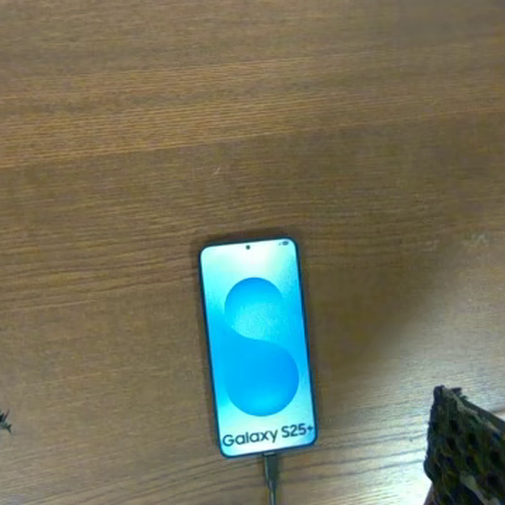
[request] How far is the phone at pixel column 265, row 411 displaced sideways from the gripper fingers?
A: left by 0.033 m
B: right by 0.033 m
[reply] B
[request] What distance along the pointing axis separates the jaws from the phone?
A: 0.121 m
B: 0.080 m
C: 0.053 m
D: 0.181 m
[reply] D
